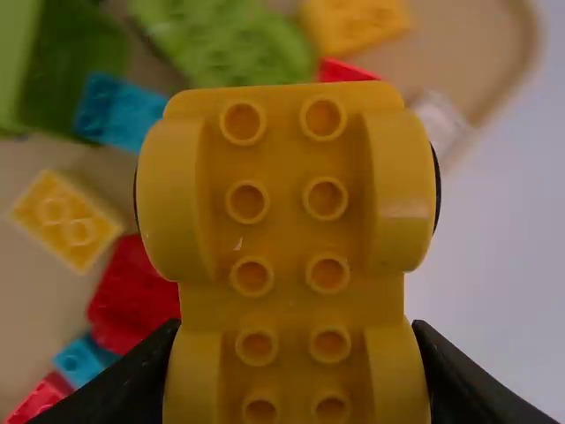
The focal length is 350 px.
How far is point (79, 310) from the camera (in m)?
0.201
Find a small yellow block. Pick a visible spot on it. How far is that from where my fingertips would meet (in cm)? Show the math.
Where the fingertips would meet: at (291, 340), depth ≈ 9.5 cm
Small yellow block: at (59, 212), depth ≈ 17.9 cm
Ahead = object depth - fingertip depth = 17.9 - 9.5 = 8.4 cm
Right of the fingertips ≈ -12.2 cm
Down from the fingertips ≈ -3.6 cm
Distance = √(ahead² + right² + down²) = √(8.4² + (-12.2)² + (-3.6)²) = 15.2 cm
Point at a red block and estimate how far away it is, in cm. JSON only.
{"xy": [134, 299], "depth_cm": 17.5}
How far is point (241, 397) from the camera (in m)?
0.081
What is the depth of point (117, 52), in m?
0.190
